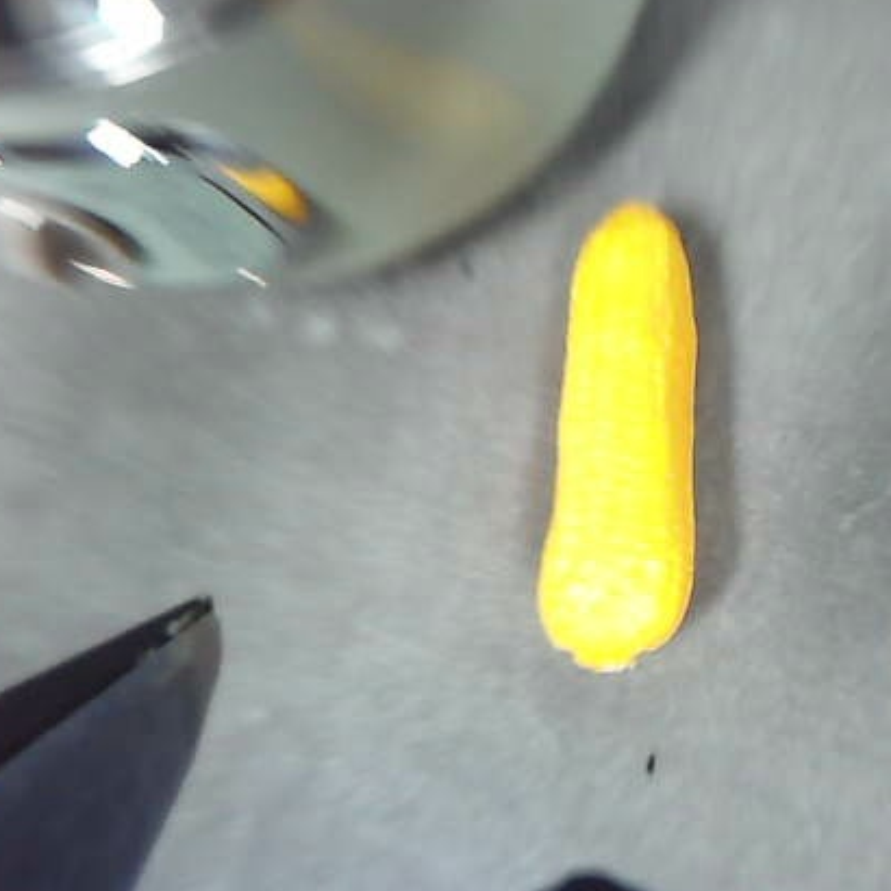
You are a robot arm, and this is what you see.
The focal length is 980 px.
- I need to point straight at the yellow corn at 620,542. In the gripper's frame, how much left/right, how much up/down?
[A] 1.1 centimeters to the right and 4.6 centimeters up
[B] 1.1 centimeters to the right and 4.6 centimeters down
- [B]
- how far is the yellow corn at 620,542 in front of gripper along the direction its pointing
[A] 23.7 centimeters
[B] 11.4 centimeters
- [B]
